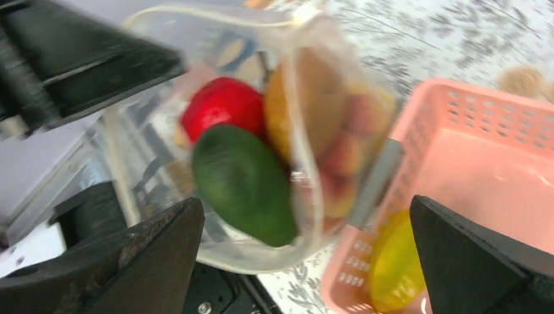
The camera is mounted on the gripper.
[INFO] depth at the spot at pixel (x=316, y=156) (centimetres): 25.8
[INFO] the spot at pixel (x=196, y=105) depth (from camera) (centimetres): 28.6
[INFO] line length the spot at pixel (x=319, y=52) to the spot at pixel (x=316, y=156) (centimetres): 7.2
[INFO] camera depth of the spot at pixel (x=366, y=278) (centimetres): 32.4
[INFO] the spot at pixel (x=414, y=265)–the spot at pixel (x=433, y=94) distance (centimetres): 14.7
